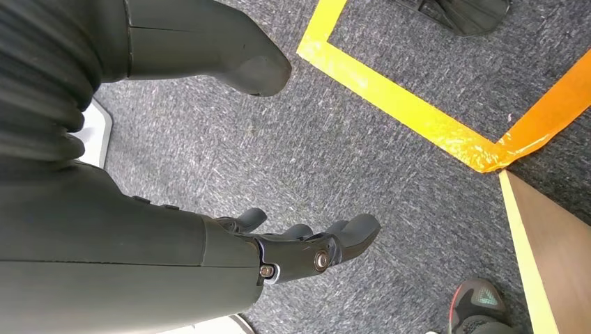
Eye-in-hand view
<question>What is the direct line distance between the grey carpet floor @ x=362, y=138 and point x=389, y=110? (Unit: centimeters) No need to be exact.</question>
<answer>about 9cm</answer>
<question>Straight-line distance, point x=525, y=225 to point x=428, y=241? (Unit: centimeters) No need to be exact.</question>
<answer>about 35cm</answer>
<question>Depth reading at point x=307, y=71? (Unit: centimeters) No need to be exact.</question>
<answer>about 74cm</answer>
